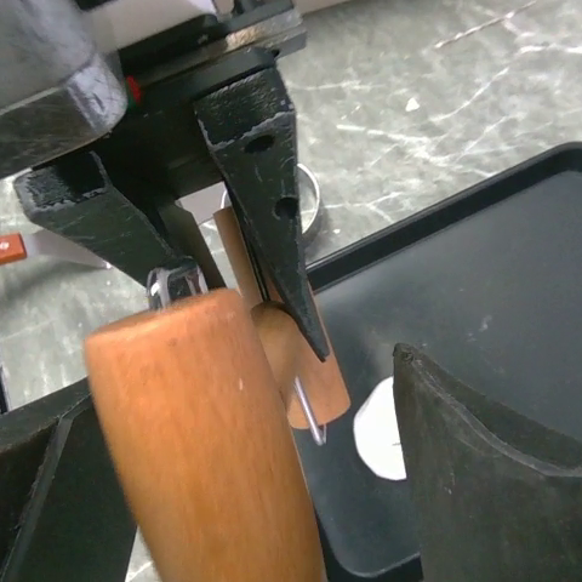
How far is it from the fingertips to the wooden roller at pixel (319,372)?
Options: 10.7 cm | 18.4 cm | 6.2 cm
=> 6.2 cm
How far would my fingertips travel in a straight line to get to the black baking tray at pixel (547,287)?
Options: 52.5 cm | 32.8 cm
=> 32.8 cm
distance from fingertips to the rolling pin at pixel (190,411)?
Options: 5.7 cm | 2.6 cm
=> 5.7 cm
